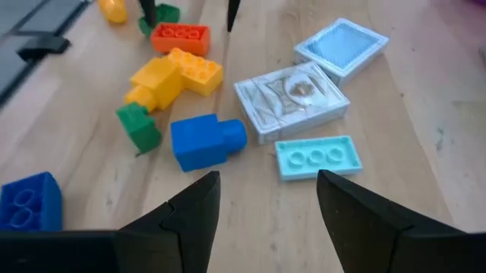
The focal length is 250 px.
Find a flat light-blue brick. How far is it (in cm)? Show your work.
Position in the image: (315, 158)
Edge pixels: (276, 161), (359, 154)
Apparent size = sqrt((359 - 276)^2 + (161 - 154)^2) = 83 px
Physical size: about 6.6 cm
Distance = focal length * physical size / apparent size = 250 * 6.6 / 83 = 19.9 cm
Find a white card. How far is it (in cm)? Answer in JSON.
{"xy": [292, 95], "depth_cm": 22.9}
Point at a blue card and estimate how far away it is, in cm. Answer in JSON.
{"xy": [342, 45], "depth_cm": 27.0}
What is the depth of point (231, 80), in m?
0.272
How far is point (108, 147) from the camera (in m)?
0.226
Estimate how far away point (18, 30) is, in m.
0.342
